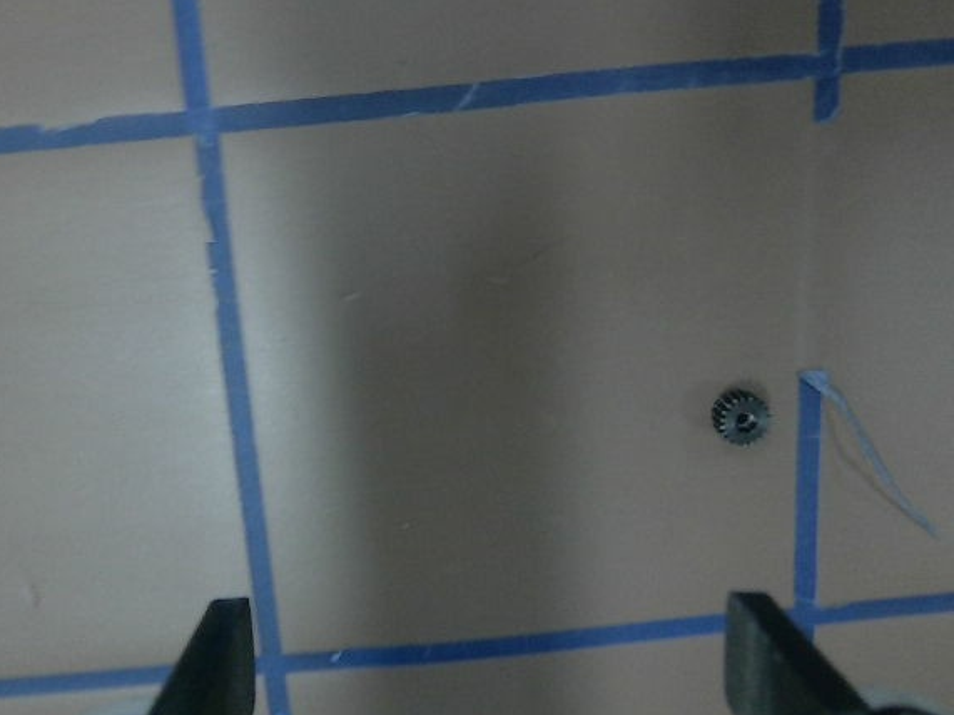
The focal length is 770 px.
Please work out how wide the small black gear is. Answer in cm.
roughly 2.3 centimetres
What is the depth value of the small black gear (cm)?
roughly 32.6 centimetres
